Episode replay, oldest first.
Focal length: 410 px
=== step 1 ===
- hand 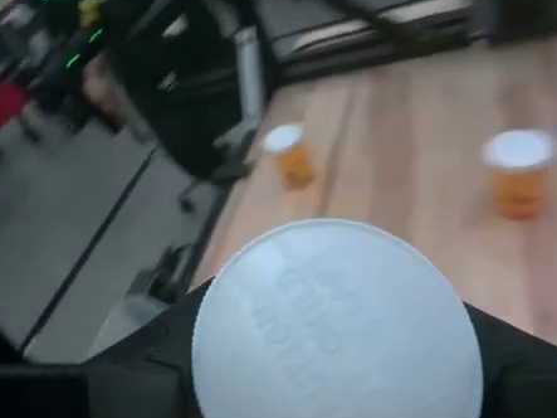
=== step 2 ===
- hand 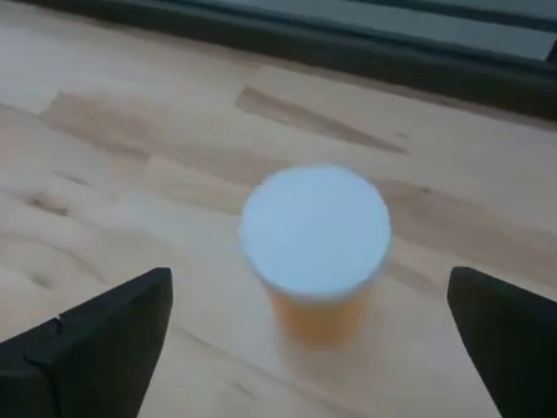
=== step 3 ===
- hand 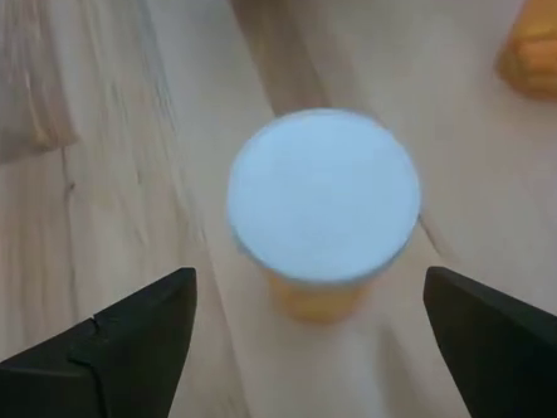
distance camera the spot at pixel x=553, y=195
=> 0.16 m from the camera.
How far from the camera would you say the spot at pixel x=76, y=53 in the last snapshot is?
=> That's 0.22 m.
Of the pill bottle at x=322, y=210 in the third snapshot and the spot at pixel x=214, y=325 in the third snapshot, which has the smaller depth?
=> The pill bottle at x=322, y=210 in the third snapshot is the nearer one.
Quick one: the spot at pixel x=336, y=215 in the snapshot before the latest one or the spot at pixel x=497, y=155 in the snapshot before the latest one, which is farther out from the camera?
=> The spot at pixel x=497, y=155 in the snapshot before the latest one is more distant.
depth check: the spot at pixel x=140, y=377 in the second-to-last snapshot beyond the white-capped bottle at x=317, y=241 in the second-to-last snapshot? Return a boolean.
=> False
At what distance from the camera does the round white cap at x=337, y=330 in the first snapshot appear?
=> About 0.07 m.
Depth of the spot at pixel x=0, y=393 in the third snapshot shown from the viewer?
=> The spot at pixel x=0, y=393 in the third snapshot shown sits about 0.04 m away.
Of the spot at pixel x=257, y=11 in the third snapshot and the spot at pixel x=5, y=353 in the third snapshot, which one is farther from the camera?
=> The spot at pixel x=257, y=11 in the third snapshot is deeper.
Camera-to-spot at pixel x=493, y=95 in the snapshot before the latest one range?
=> I'd say 0.22 m.
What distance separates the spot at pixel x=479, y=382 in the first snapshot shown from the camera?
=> I'd estimate 0.06 m.
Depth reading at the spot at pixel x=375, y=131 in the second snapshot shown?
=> It's roughly 0.22 m from the lens.
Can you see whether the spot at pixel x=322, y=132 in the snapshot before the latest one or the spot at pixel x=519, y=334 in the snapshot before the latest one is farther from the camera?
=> The spot at pixel x=322, y=132 in the snapshot before the latest one.
